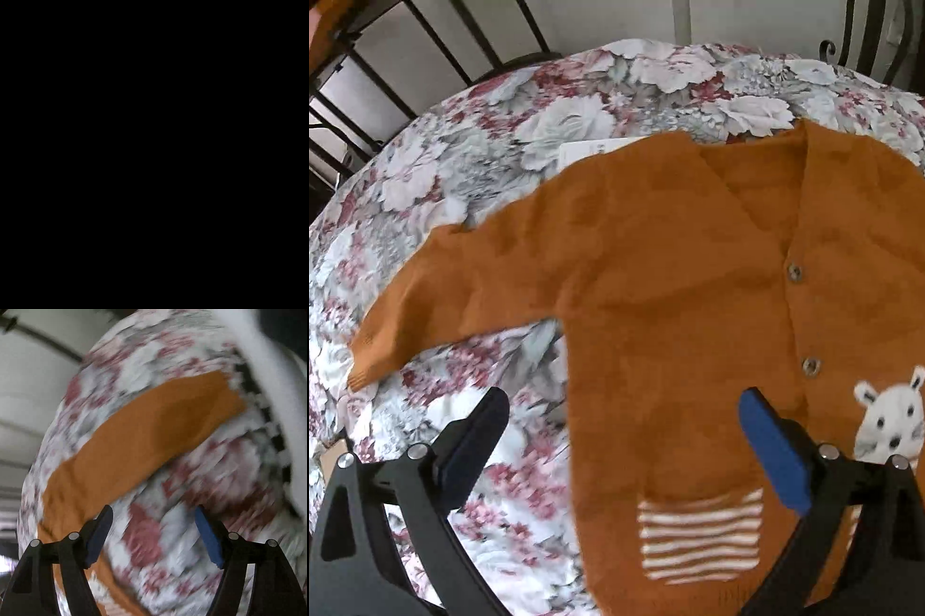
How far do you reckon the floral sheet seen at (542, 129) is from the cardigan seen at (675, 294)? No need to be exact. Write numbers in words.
Twenty-five centimetres
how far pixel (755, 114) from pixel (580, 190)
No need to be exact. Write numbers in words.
Twenty-one centimetres
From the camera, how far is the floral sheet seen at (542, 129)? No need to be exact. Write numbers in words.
Twenty-nine centimetres
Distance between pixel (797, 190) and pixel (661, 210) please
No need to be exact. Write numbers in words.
Thirteen centimetres
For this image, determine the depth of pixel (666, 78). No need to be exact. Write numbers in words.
Twenty-seven centimetres
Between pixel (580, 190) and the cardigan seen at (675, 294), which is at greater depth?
Pixel (580, 190)
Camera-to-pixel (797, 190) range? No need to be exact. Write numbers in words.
Twenty-two centimetres
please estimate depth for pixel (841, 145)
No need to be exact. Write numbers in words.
Twenty centimetres
